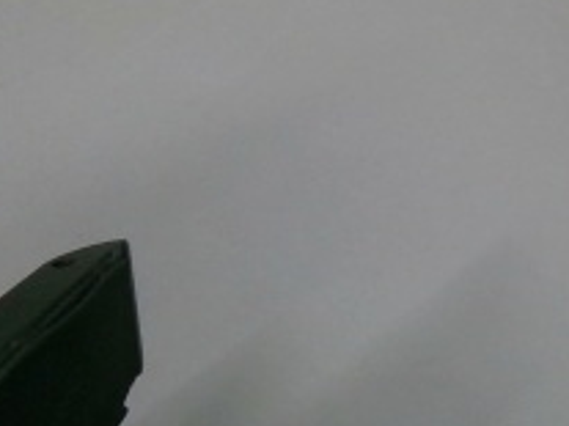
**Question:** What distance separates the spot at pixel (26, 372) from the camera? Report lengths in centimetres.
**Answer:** 6.5 centimetres

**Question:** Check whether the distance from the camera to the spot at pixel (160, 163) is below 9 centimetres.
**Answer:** no

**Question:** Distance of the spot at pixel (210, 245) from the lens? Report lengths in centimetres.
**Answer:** 14.3 centimetres

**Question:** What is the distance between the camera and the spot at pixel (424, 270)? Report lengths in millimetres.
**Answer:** 138 millimetres

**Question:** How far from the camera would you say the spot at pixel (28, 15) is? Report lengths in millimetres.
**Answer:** 193 millimetres

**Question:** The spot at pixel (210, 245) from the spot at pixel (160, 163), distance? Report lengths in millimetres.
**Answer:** 29 millimetres

